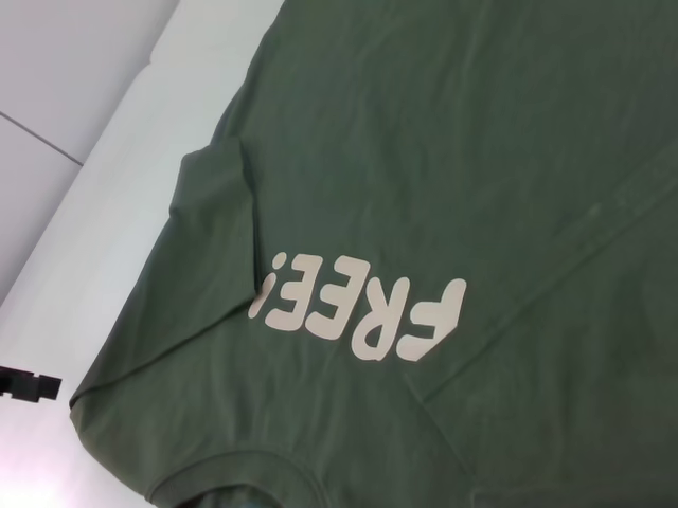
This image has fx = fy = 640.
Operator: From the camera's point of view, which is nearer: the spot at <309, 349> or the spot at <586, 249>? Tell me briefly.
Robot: The spot at <586, 249>, I think.
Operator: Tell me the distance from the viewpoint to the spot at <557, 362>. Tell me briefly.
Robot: It's 11.2 in away.
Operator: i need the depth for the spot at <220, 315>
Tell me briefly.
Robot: That's 18.4 in.
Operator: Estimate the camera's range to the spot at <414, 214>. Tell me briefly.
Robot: Approximately 15.3 in.
